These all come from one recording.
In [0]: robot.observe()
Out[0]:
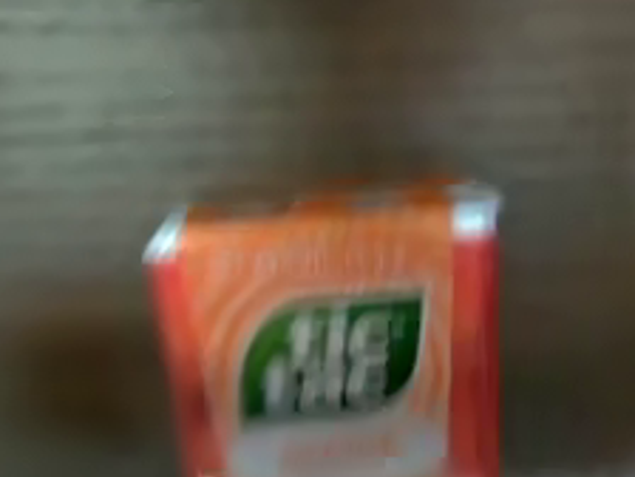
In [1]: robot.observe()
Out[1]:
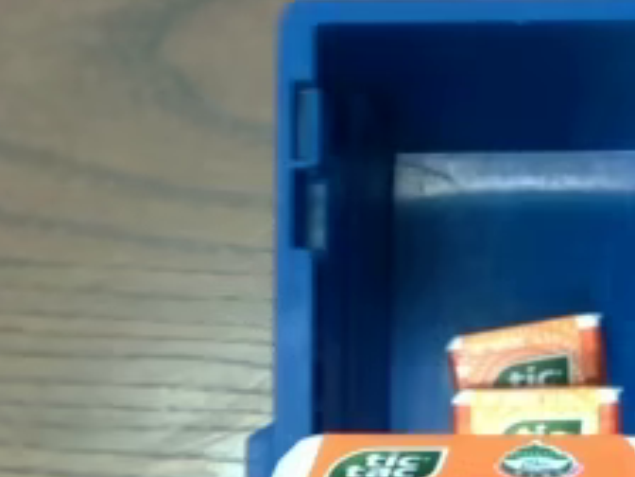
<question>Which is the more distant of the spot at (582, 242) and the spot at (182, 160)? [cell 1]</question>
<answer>The spot at (182, 160) is the more distant one.</answer>
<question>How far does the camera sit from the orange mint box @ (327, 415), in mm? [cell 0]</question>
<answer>Maybe 105 mm.</answer>
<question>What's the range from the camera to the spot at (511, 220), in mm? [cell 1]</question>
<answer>Its depth is about 230 mm.</answer>
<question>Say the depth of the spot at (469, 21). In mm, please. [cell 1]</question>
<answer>Depth: 164 mm.</answer>
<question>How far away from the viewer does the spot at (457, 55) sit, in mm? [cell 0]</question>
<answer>The spot at (457, 55) sits about 110 mm away.</answer>
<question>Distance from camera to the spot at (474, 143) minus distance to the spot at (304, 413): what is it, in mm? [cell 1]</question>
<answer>Something like 69 mm.</answer>
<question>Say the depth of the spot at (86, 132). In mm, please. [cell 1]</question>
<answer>It's roughly 268 mm from the lens.</answer>
